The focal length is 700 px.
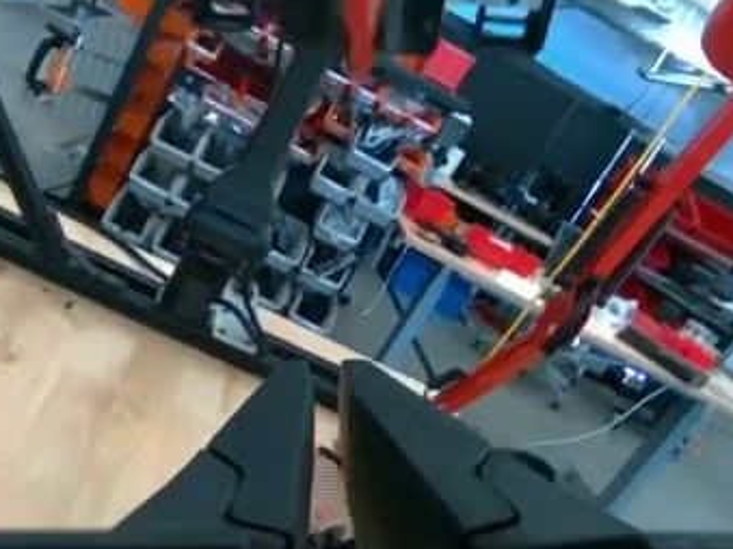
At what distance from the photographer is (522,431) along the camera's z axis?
3477 millimetres

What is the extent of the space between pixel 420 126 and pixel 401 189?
0.205 meters

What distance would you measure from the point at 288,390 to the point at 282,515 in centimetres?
3.1

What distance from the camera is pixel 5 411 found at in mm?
455

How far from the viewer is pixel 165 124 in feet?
7.396

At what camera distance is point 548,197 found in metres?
4.518

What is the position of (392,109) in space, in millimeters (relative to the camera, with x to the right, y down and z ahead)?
(69, -503, 2162)

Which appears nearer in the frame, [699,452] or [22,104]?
[22,104]

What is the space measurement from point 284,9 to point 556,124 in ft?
14.249

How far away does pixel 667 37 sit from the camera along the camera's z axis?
4.867 meters

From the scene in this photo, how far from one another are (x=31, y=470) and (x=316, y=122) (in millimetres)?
1864

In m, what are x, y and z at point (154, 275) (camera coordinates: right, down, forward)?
(-0.234, 0.001, 0.743)

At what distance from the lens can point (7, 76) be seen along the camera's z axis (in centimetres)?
356.2

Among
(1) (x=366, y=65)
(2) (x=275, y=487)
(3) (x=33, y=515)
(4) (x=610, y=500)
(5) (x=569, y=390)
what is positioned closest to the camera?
(2) (x=275, y=487)

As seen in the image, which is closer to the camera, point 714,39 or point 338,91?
point 714,39

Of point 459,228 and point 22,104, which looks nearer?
point 459,228

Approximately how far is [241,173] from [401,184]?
5.397 feet

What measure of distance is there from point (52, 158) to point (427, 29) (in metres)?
2.808

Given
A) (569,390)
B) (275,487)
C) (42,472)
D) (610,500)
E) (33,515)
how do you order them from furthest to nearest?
(569,390)
(610,500)
(42,472)
(33,515)
(275,487)

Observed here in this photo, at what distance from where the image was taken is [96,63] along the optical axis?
2.435 metres

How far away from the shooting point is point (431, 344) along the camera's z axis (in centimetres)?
359.9

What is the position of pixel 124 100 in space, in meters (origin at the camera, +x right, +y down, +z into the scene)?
(-0.844, -0.607, 2.330)

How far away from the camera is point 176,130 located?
2.264m
